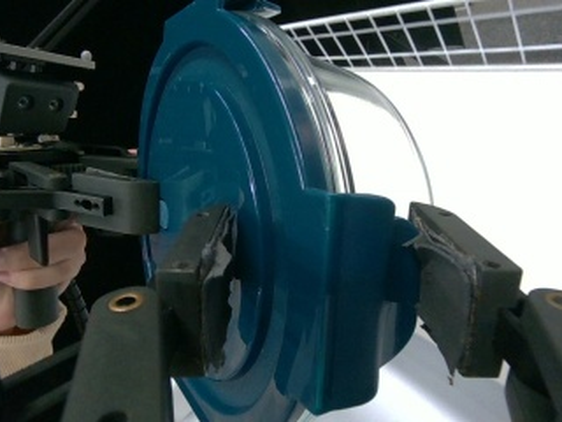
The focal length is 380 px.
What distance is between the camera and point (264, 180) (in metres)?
0.093

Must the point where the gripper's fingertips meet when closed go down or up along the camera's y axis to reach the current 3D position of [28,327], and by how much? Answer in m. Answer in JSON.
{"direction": "down", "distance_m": 0.069}

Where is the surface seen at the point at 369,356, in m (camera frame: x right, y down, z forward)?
(0.019, 0.032, 0.083)

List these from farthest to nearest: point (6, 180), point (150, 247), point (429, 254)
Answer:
1. point (150, 247)
2. point (6, 180)
3. point (429, 254)

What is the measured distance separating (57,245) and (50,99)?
3.38 inches

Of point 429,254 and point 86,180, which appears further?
point 86,180

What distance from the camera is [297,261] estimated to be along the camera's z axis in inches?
3.31

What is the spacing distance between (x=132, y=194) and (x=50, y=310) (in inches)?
5.00

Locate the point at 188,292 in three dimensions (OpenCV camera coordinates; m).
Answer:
(-0.016, 0.014, 0.066)

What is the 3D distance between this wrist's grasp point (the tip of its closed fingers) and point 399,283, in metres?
0.032

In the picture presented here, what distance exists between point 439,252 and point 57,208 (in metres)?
0.182

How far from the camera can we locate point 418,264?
0.085 metres

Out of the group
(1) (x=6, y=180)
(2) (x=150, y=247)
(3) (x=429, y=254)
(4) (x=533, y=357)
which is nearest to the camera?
(4) (x=533, y=357)

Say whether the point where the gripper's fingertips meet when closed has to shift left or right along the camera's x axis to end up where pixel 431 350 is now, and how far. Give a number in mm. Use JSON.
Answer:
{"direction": "right", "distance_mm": 134}

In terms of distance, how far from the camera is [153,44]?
41.46 inches

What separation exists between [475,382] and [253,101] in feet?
1.124

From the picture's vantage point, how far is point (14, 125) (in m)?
0.211

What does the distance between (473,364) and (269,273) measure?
46 millimetres

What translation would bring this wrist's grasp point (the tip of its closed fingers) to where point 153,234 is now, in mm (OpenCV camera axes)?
(-82, 7, 102)

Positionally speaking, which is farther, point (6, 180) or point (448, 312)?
point (6, 180)

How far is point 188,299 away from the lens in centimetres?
6.7

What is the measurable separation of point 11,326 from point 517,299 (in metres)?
0.296

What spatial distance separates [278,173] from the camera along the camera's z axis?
8.8cm

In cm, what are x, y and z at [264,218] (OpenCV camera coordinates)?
(-0.4, 0.2, 9.2)

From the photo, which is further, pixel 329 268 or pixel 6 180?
pixel 6 180

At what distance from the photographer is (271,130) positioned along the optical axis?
0.295ft

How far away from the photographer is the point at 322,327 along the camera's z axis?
0.258ft
